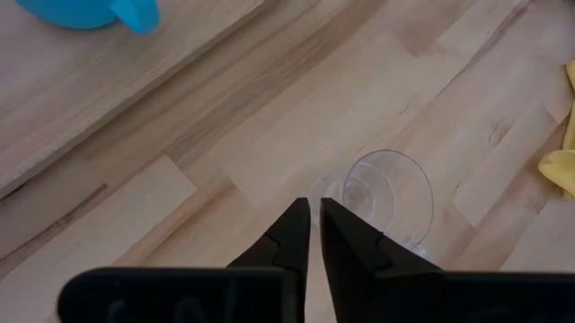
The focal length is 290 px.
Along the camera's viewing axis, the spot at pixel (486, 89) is 34.8 cm out.
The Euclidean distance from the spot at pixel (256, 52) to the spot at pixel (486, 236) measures 31.6 cm.
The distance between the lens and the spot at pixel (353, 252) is 6.7 cm.
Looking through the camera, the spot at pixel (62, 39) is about 20.4 cm away.
